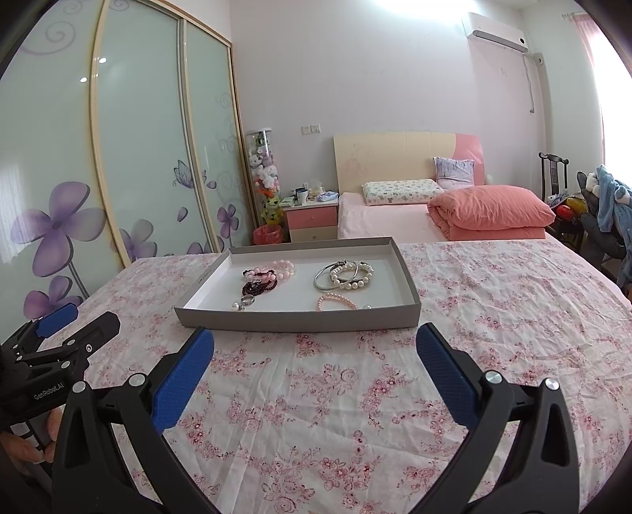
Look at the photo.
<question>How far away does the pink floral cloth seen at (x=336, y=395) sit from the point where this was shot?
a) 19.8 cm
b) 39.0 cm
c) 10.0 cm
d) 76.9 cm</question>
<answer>a)</answer>
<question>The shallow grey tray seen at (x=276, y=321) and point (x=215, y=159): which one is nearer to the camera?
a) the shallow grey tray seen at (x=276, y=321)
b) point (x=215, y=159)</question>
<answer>a)</answer>
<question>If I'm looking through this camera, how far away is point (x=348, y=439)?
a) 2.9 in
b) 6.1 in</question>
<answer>b)</answer>
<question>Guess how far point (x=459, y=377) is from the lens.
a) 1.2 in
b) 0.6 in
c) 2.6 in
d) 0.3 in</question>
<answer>c)</answer>
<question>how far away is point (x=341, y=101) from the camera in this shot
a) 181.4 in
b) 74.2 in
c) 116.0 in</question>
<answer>b)</answer>
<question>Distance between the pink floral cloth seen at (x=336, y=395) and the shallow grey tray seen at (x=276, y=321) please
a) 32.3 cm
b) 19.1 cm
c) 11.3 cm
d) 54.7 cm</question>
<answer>c)</answer>
